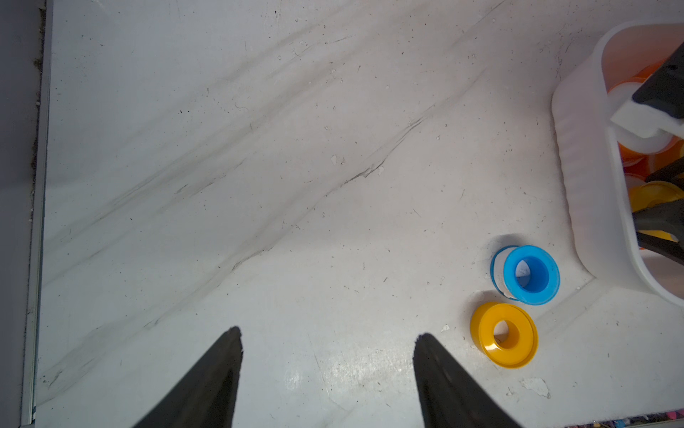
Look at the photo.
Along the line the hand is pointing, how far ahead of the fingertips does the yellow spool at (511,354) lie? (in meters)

It's 0.085 meters.

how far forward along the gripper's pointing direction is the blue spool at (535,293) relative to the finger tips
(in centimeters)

11.2 centimeters ahead.

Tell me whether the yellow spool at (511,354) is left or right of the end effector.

Confirmed: right.

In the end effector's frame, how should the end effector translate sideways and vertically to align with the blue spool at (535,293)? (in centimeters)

You'd move 19.4 centimeters to the right and 8.4 centimeters down.

